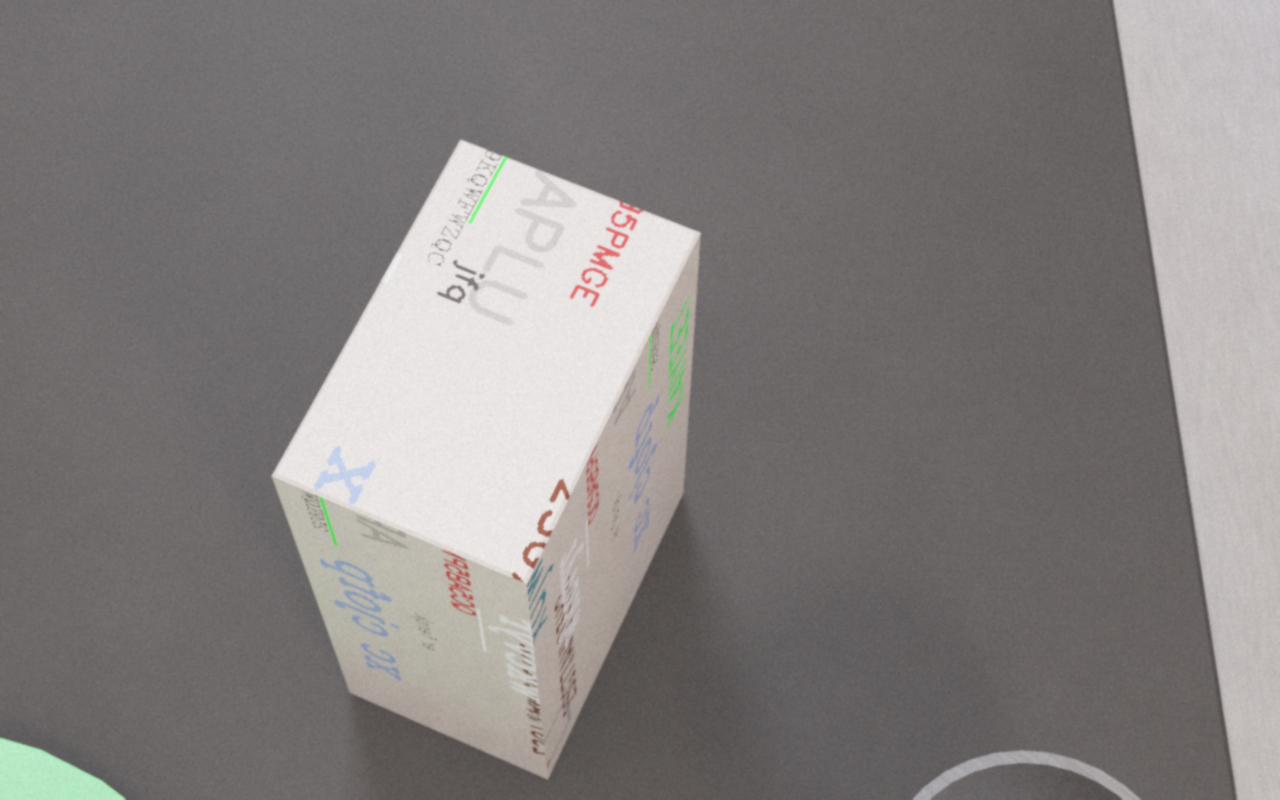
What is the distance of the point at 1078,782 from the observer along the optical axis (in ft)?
1.757

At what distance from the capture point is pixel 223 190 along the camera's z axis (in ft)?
2.319

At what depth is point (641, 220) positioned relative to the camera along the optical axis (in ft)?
1.709

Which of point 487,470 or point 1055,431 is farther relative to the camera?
point 1055,431

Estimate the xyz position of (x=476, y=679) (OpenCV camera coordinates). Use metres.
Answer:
(-0.042, 0.072, 0.566)

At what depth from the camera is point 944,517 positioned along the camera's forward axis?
2.167ft

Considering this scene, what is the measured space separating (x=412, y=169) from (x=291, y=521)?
0.220 m

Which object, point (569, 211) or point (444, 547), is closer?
point (444, 547)

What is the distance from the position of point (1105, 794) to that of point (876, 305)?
0.671 feet

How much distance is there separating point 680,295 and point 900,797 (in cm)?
17.9

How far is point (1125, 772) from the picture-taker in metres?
0.627

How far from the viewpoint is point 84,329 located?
26.97 inches

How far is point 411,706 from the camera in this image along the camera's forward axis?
619mm

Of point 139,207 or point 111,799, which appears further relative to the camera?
point 139,207

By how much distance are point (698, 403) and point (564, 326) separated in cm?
17.2

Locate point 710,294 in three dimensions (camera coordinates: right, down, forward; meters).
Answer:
(0.022, -0.033, 0.692)

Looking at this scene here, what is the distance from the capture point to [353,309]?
0.689 m
